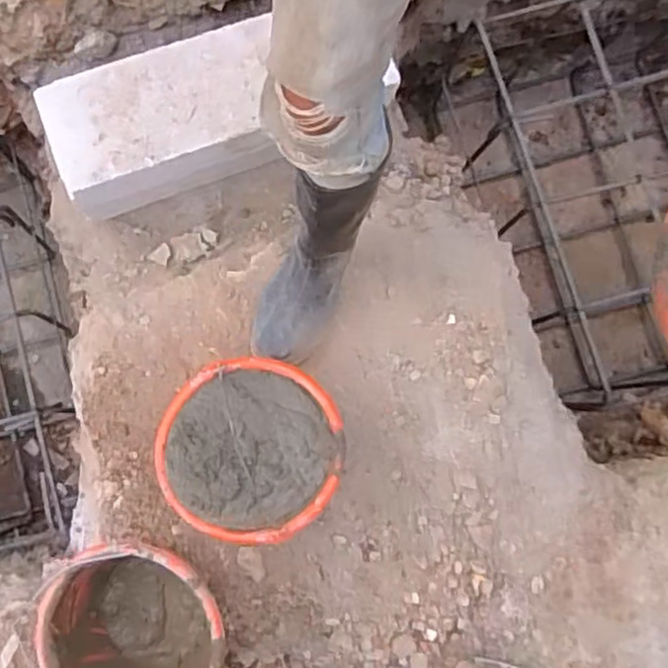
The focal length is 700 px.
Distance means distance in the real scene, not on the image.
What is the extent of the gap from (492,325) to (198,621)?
637mm

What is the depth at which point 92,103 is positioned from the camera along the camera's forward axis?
3.621ft

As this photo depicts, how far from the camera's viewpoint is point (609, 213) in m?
2.060

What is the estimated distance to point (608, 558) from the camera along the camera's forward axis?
1167 mm

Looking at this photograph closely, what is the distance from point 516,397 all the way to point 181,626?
61.7cm

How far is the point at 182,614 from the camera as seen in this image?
101.3 cm

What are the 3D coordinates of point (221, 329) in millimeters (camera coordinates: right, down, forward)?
(-183, -9, 1081)

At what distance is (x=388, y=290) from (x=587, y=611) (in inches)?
22.43

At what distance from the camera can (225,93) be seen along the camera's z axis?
1136 millimetres

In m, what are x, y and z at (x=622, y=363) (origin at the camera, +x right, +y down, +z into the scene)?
(0.761, 0.073, 2.075)

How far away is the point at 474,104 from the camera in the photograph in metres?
1.992

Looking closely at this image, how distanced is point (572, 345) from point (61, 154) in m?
1.423

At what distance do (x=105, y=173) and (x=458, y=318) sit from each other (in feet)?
2.014

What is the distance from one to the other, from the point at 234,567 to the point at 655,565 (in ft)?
2.093

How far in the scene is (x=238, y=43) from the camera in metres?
1.162

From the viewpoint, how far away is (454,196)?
1.370 m

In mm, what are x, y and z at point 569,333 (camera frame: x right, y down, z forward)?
(602, -7, 1987)

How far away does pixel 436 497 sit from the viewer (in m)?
1.122
